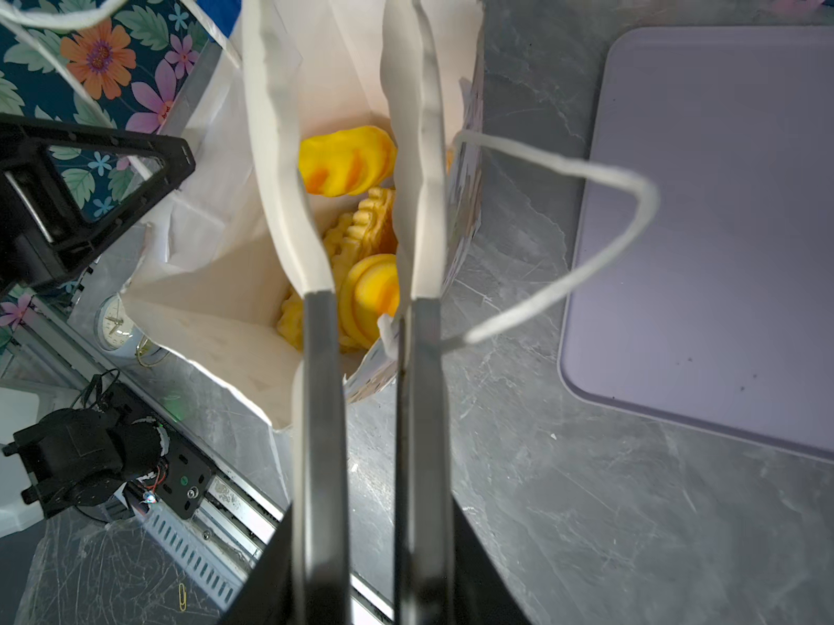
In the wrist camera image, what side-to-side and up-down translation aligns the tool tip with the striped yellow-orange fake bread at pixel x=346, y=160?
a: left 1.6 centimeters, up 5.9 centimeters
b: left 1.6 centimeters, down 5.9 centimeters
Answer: a
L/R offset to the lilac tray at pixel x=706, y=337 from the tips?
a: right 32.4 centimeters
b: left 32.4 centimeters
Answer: a
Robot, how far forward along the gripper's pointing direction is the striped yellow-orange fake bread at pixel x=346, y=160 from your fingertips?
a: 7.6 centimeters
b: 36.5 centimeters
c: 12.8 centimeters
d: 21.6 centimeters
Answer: d
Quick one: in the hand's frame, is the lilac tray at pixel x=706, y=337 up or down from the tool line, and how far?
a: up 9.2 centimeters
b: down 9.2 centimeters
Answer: b
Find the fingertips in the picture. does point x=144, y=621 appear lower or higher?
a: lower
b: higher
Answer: a
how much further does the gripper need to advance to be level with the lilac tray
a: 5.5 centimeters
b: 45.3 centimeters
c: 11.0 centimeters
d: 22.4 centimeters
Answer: d
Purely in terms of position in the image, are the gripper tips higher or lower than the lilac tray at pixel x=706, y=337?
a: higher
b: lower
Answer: b
